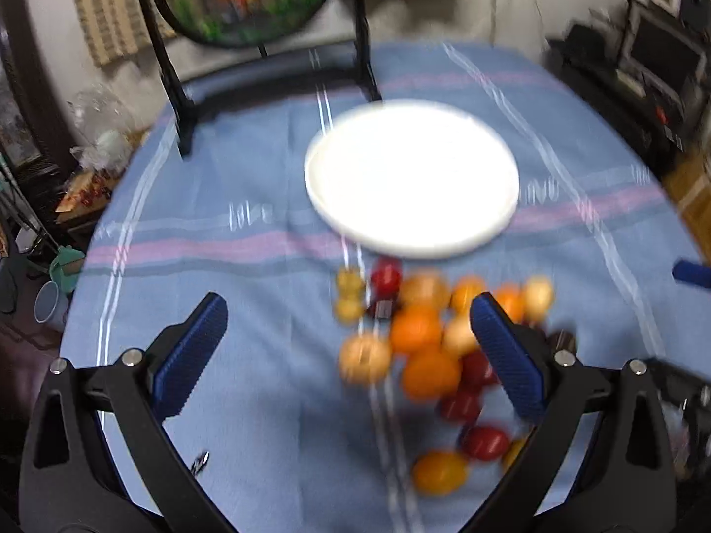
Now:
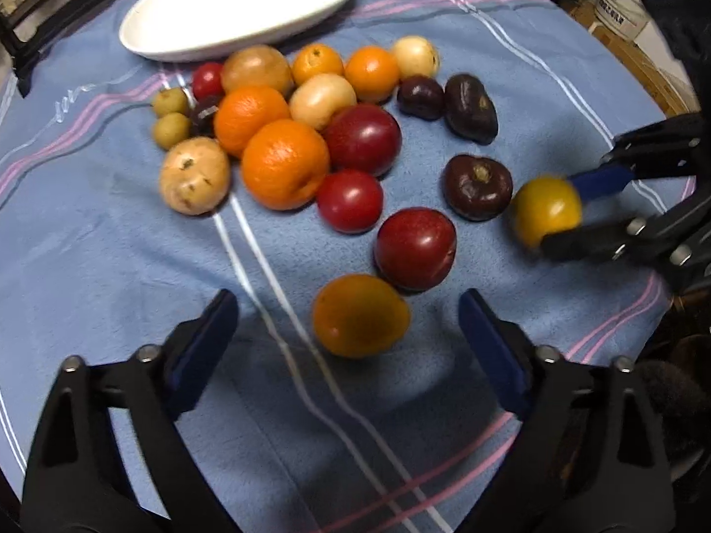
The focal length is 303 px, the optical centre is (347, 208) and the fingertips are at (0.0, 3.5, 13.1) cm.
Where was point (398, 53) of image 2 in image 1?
[528, 298]
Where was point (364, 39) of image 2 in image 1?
[508, 265]
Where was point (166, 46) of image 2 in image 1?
[351, 222]
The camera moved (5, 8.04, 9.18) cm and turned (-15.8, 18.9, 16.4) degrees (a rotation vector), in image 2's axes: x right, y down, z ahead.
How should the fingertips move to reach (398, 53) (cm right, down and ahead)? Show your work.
In image 1: (528, 298)
Lens distortion: too large to triangulate
Estimated depth ~ 19.0 cm
Right of the camera ~ 3.6 cm
Down from the camera ~ -10.8 cm
Offset = (right, down, depth) - fingertips = (3.6, -10.8, 19.0) - (0.0, 3.5, 13.1) = (3.6, -14.3, 5.9) cm
If I closed now, would that point be between the fingertips? no
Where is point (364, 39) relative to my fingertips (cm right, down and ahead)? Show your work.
In image 1: (508, 265)
Lens distortion: too large to triangulate
Estimated depth ~ 22.9 cm
Right of the camera ~ 1.5 cm
Down from the camera ~ -14.3 cm
Offset = (right, down, depth) - fingertips = (1.5, -14.3, 22.9) - (0.0, 3.5, 13.1) = (1.5, -17.8, 9.8) cm
If I closed now, would that point be between the fingertips? no
